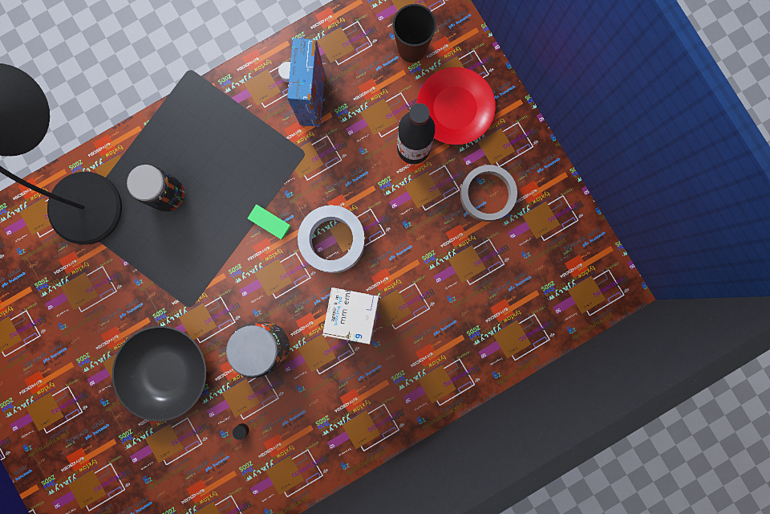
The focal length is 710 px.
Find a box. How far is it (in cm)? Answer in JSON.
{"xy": [351, 316], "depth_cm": 103.8}
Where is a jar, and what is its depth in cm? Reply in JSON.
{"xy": [257, 348], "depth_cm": 112.7}
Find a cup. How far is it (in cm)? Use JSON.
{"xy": [413, 31], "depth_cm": 127.4}
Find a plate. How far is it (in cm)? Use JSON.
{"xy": [458, 104], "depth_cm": 128.2}
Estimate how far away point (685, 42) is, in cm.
76.3
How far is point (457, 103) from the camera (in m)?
1.282
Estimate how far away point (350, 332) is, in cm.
103.6
